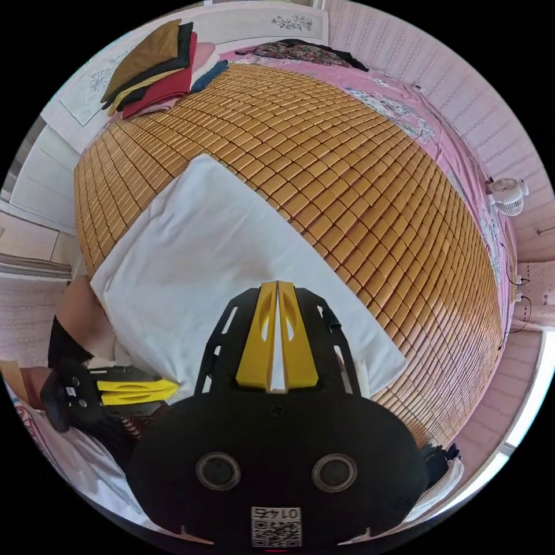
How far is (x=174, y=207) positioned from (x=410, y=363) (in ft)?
1.403

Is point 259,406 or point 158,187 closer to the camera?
point 259,406

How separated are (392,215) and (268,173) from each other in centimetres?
20.0

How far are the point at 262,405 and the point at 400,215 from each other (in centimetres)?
29.8

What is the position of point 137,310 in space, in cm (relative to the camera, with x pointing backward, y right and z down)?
(-18.1, -20.4, 3.9)

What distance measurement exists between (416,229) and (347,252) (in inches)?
6.01

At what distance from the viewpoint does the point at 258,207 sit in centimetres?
19.3

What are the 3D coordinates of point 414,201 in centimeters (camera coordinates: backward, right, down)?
(-21.0, 24.7, -14.8)

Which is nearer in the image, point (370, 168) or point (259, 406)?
point (259, 406)

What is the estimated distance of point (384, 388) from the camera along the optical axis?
0.599 ft

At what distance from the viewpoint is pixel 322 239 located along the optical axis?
196 millimetres

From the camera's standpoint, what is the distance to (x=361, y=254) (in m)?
0.198

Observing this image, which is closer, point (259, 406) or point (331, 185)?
point (259, 406)

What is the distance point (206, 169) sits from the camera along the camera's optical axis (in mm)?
194

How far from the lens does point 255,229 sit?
19.1cm

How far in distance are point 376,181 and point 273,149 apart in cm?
17.4

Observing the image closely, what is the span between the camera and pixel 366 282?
0.195 metres

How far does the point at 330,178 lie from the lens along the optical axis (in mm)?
204

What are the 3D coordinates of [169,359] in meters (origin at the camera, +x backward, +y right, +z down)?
(-0.180, -0.151, 0.104)

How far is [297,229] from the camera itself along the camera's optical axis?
19.4cm

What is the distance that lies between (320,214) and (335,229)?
27 mm
